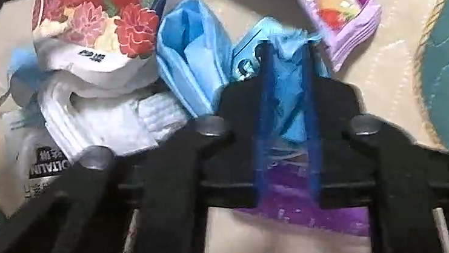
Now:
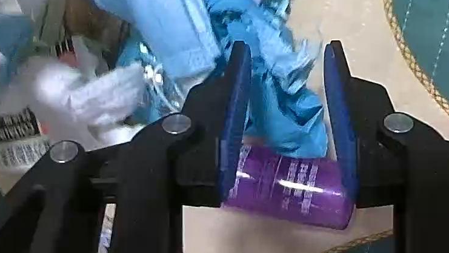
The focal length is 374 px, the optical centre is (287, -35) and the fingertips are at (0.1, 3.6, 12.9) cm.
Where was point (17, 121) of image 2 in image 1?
[47, 158]
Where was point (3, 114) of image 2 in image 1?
[32, 150]
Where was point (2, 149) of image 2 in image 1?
[27, 182]
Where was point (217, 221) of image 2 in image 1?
out of view
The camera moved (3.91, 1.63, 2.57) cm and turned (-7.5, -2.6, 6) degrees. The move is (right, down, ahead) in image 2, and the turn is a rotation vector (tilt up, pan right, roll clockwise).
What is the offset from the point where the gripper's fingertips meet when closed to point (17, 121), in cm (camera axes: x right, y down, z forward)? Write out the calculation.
Match in image 1: (47, 158)
Lens distortion: too large to triangulate
Depth ≈ 17.5 cm
Right of the camera ≈ -17.0 cm
Down from the camera ≈ 9.8 cm
From the fingertips = (right, down, depth) − fingertips = (-17.0, 9.8, 17.5) − (0.1, 3.6, 12.9) = (-17.1, 6.2, 4.6) cm
Between the fingers? no
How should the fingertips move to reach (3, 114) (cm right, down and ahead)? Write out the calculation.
Match in image 1: (32, 150)
Lens distortion: too large to triangulate
Depth ≈ 17.6 cm
Right of the camera ≈ -18.5 cm
Down from the camera ≈ 9.8 cm
From the fingertips = (right, down, depth) − fingertips = (-18.5, 9.8, 17.6) − (0.1, 3.6, 12.9) = (-18.6, 6.2, 4.7) cm
Between the fingers? no
